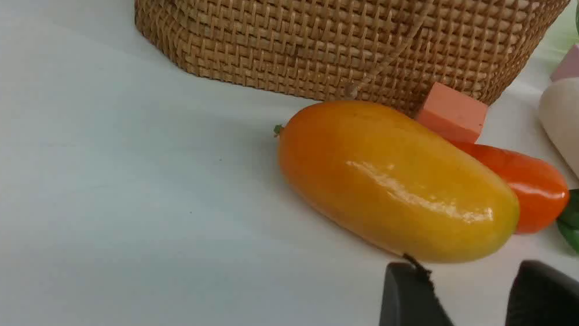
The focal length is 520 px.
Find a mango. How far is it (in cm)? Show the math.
Position in the image: (394, 181)
Endpoints: (290, 119), (499, 248)
Apparent size = √((499 - 290)² + (248 - 119)²) = 246 px
True size ≈ 11.3 cm
Distance = focal length × true size / apparent size = 520 × 11.3 / 246 = 23.9 cm
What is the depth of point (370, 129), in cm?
23.8
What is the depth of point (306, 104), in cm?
32.9
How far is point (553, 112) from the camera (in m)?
0.36
